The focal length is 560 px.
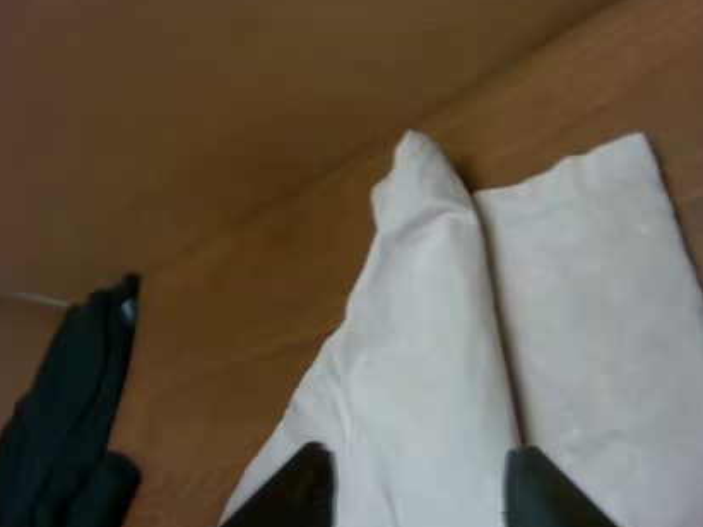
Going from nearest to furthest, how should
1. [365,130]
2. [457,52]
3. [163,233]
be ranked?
[457,52] → [365,130] → [163,233]

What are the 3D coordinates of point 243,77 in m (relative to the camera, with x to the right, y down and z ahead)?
(-0.075, -0.133, 0.410)

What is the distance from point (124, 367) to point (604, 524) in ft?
2.257

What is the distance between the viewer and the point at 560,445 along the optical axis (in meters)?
0.253

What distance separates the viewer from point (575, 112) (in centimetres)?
32.3

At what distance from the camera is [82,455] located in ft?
2.079

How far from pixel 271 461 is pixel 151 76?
0.942 feet

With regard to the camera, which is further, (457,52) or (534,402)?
(457,52)

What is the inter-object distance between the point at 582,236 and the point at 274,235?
0.321m

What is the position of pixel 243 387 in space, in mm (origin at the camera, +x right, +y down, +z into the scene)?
(-88, 104, 476)

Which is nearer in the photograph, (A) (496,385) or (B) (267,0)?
(A) (496,385)

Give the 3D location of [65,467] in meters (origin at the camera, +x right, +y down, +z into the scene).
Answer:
(-0.305, 0.221, 0.632)

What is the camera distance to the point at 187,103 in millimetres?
435

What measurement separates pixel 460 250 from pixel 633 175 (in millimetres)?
102

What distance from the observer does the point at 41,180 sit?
0.542 meters

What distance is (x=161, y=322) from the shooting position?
65.5 centimetres

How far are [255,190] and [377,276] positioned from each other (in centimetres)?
20.0

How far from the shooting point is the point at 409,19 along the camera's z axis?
0.355 metres

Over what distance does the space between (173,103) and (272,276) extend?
0.539 feet

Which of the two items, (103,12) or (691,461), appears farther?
(103,12)

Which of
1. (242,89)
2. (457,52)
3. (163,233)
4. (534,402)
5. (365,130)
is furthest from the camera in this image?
(163,233)

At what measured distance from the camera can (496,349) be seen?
11.67 inches

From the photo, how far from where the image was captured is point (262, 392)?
0.454m
